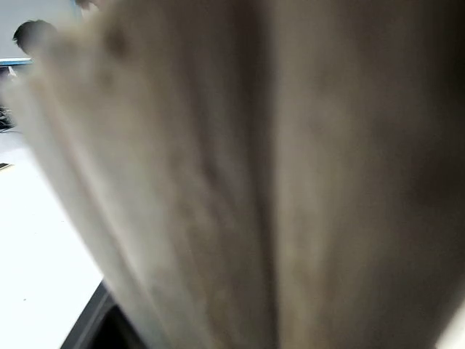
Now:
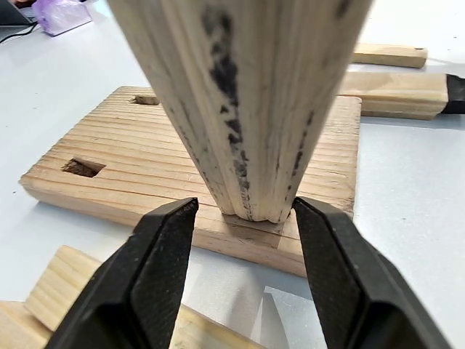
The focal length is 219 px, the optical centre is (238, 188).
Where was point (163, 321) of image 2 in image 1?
out of view
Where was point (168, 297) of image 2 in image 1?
out of view
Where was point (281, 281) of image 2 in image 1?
out of view
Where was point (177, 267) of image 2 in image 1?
out of view
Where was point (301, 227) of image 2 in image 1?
out of view
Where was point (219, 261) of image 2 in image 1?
out of view
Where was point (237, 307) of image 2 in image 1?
out of view
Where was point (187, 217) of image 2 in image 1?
out of view
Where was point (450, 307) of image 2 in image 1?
out of view
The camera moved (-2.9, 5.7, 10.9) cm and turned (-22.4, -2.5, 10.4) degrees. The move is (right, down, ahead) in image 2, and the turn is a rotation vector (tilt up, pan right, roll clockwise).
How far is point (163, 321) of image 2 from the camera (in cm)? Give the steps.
In image 1: out of view, so can't triangulate
Depth by eye ≈ 6.5 cm
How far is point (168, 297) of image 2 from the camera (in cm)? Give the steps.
In image 1: out of view, so can't triangulate
Depth by eye ≈ 6.9 cm
